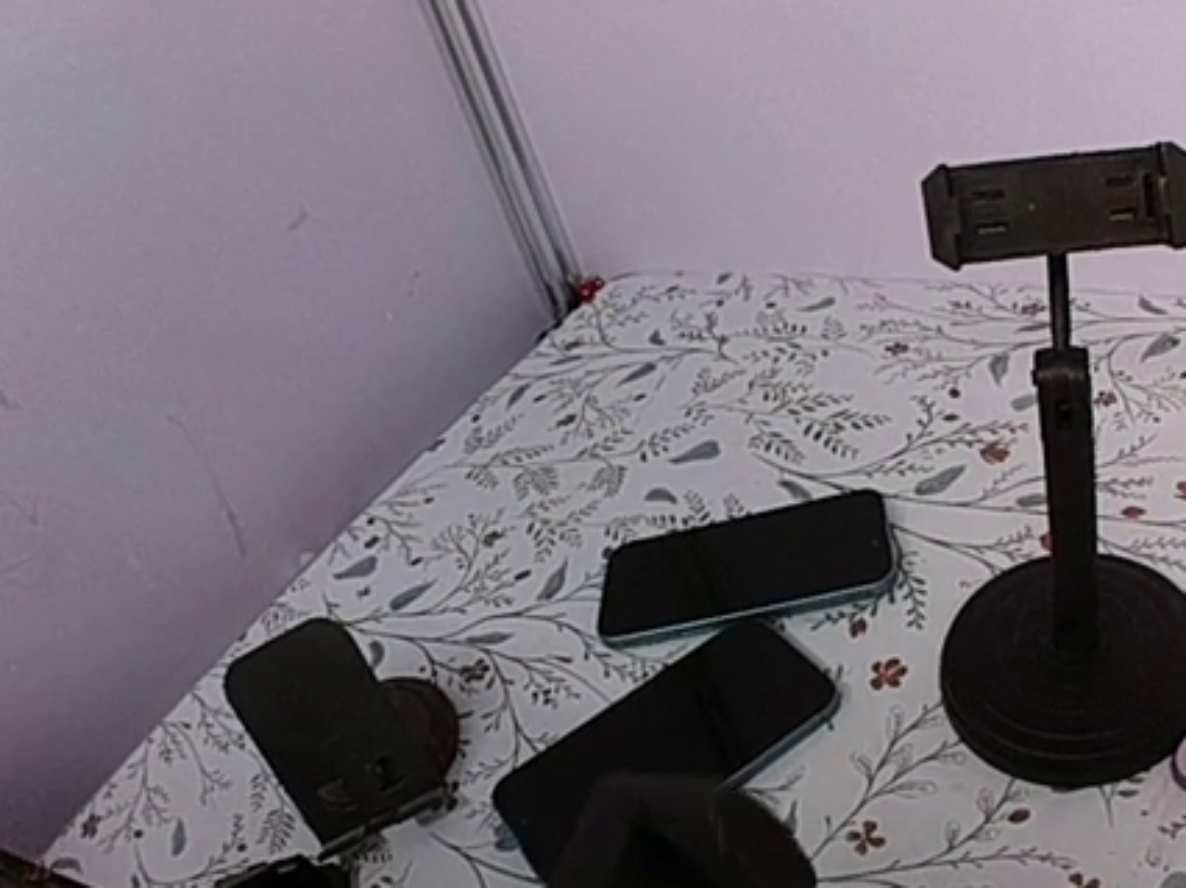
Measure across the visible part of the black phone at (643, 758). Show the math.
Real size ~ 14.5 cm
Opposite edges: (516, 836), (809, 658)
Apparent size = sqrt((809 - 516)**2 + (836 - 658)**2) = 343 px
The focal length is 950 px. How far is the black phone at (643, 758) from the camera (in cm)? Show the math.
Depth = focal length * real size / apparent size = 950 * 14.5 / 343 = 40.2 cm
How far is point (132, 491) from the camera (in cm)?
54.3
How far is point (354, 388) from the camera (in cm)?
68.1
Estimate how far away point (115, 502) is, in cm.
53.4
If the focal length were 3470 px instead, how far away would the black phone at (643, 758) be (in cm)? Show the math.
Depth = focal length * real size / apparent size = 3470 * 14.5 / 343 = 146.7 cm
